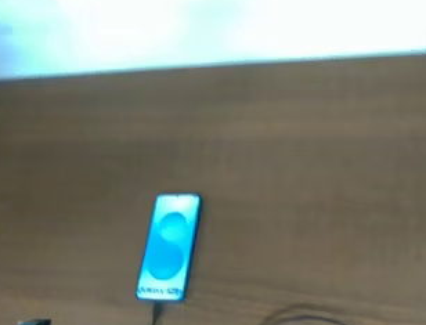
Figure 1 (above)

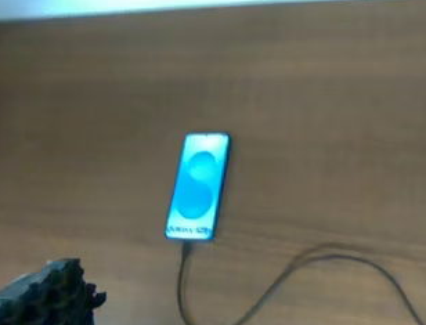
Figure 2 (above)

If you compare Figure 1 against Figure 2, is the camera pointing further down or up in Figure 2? down
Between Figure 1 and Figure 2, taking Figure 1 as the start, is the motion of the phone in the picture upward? yes
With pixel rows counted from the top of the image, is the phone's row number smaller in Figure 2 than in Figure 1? yes
